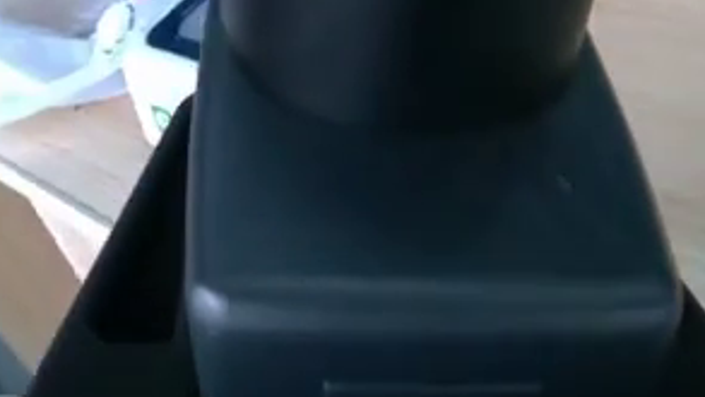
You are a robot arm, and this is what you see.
If you measured from the camera, would the spot at pixel (609, 15) or the spot at pixel (395, 364) be closer? Use a full sentence.
Answer:
Of the two, the spot at pixel (609, 15) and the spot at pixel (395, 364), the one nearest the camera is the spot at pixel (395, 364).
Report the depth value at the spot at pixel (583, 280). In cm, please. Use a full sentence.
Answer:
Relative to the camera, the spot at pixel (583, 280) sits at a depth of 6.3 cm.
How far off is the spot at pixel (417, 186) from whoever took this picture (cm)? Use a full sentence.
Answer:
The image puts the spot at pixel (417, 186) at a depth of 6.8 cm.
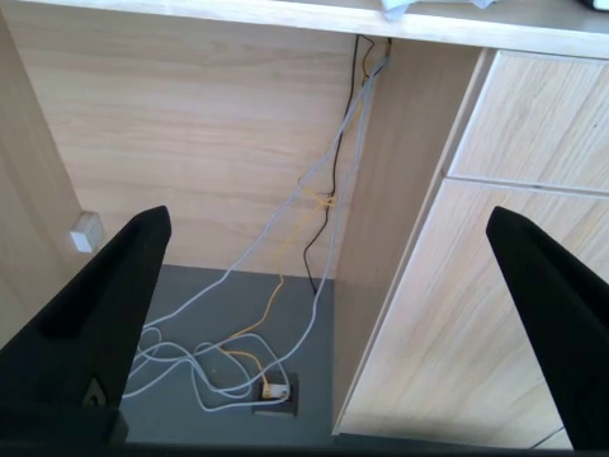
If you measured from the camera, would the spot at pixel (321, 400) or the spot at pixel (373, 411) be closer? Use a full sentence.
Answer:
Of the two, the spot at pixel (321, 400) and the spot at pixel (373, 411), the one nearest the camera is the spot at pixel (373, 411).
Report the depth value at the spot at pixel (121, 212). In cm, please. Use a full sentence.
Answer:
Relative to the camera, the spot at pixel (121, 212) sits at a depth of 118.1 cm.
How far off is the spot at pixel (334, 344) from whoever took this picture (cm)? Use a full sentence.
Answer:
The image puts the spot at pixel (334, 344) at a depth of 113.7 cm.
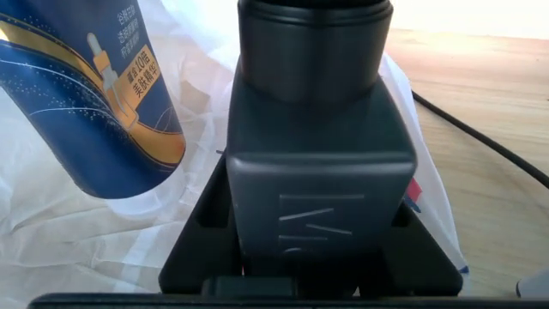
If you measured from the camera, would the bottle at (313, 163) or the spot at pixel (456, 55) be closer? Use a full sentence.
Answer:
Of the two, the bottle at (313, 163) and the spot at pixel (456, 55), the one nearest the camera is the bottle at (313, 163).
Report the depth value at the spot at pixel (216, 255). In cm, please. Use a full sentence.
Answer:
Relative to the camera, the spot at pixel (216, 255) sits at a depth of 7.0 cm.
How far off is the spot at pixel (258, 118) from whoever took this picture (cm)? Use a full sentence.
Answer:
The image puts the spot at pixel (258, 118) at a depth of 6.0 cm.
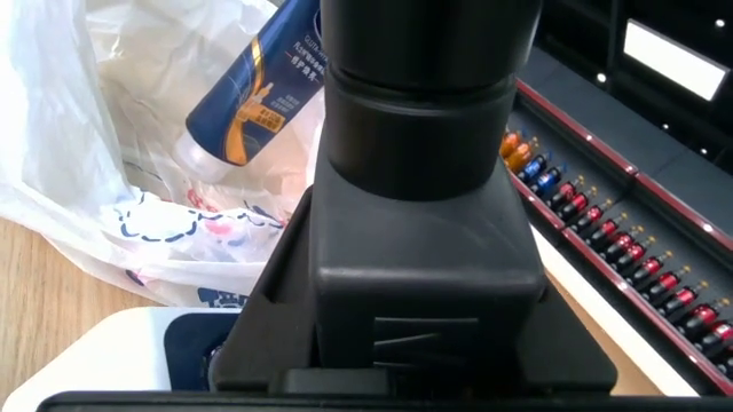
If you measured from the camera, would the spot at pixel (229, 134) or the scanner at (136, 355) be closer? Use a full sentence.
Answer:
Of the two, the spot at pixel (229, 134) and the scanner at (136, 355), the one nearest the camera is the scanner at (136, 355).
Report the depth value at the spot at pixel (373, 123). In cm, please. Use a full sentence.
Answer:
Relative to the camera, the spot at pixel (373, 123) sits at a depth of 6.4 cm.
How far off is the spot at pixel (368, 152) from whoever took this picture (cm)? Use a full sentence.
Answer:
The image puts the spot at pixel (368, 152) at a depth of 6.8 cm.
